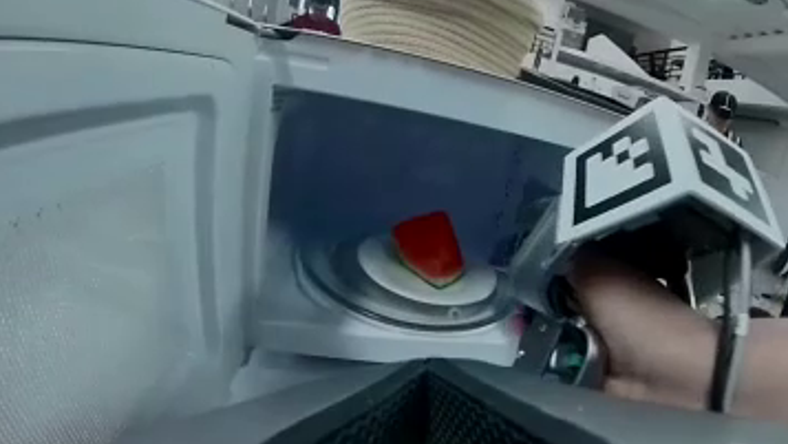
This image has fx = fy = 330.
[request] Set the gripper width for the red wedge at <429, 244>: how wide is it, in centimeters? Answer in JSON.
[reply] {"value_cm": 6.1}
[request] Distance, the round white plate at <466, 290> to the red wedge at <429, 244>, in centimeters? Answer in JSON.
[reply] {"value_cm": 6.2}
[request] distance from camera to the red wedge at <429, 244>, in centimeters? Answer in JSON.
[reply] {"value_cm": 34.9}
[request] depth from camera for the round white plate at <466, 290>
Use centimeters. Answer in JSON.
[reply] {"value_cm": 33.7}
